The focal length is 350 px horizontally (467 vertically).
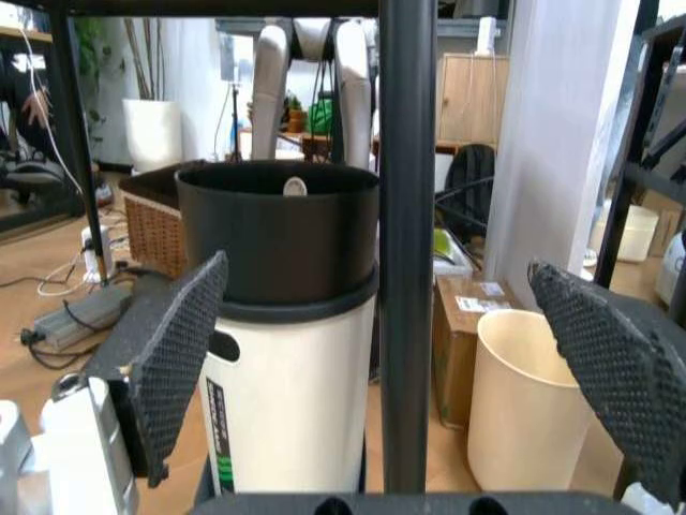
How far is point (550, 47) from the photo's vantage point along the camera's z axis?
800 millimetres

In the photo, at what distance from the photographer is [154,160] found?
255.4 centimetres

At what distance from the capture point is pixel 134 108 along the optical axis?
242.3cm

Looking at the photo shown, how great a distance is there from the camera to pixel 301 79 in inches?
97.56

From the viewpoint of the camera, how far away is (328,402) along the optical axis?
13.02 inches

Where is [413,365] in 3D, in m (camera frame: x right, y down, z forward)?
(0.061, 0.066, 0.285)

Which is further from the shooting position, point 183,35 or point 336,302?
point 183,35

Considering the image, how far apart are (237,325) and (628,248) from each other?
2.188 metres

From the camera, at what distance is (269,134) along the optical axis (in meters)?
1.020

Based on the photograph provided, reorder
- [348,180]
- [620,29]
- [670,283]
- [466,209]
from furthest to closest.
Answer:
[466,209] → [670,283] → [620,29] → [348,180]

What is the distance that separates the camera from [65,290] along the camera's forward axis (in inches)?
50.75

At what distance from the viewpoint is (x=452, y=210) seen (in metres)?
1.828

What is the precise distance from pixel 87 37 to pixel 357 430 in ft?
10.751

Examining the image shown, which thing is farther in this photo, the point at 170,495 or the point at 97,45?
the point at 97,45

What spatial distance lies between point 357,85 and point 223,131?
6.843ft

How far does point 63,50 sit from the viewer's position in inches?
42.61

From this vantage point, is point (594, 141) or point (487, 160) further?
point (487, 160)

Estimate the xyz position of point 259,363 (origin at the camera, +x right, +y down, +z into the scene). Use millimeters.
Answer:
(-70, 69, 305)

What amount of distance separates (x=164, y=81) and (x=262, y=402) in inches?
117.16

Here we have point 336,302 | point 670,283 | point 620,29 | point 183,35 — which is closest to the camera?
point 336,302

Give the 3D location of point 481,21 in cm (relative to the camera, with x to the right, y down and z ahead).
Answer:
(83.3, -103.3, 200.8)

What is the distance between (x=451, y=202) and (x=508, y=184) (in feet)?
2.898

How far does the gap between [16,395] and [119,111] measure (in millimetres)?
2608
